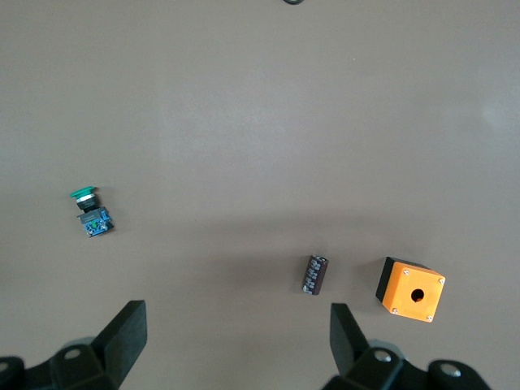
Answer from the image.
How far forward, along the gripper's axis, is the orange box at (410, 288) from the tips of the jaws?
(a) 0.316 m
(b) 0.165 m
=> a
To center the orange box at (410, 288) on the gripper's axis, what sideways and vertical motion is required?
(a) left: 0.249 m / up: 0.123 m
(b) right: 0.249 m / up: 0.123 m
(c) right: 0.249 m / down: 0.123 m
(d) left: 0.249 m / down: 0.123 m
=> c
